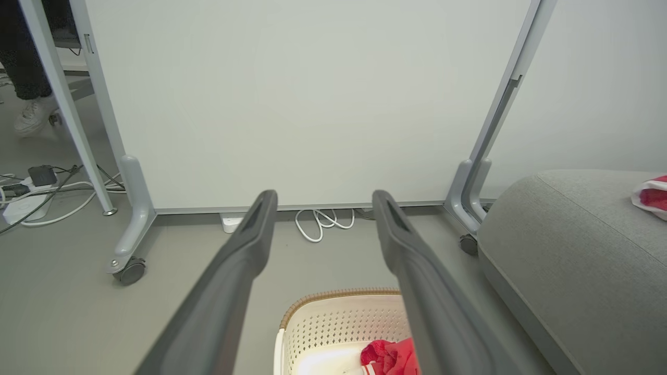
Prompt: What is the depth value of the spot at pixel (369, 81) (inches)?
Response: About 24.2 in

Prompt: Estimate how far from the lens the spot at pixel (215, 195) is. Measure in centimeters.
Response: About 70.2 cm

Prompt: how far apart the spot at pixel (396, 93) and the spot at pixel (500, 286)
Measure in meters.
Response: About 0.524 m

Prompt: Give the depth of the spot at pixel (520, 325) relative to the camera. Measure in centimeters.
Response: About 53.5 cm

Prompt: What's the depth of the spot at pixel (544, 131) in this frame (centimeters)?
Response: About 79.6 cm

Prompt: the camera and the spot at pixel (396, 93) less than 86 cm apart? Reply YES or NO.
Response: YES

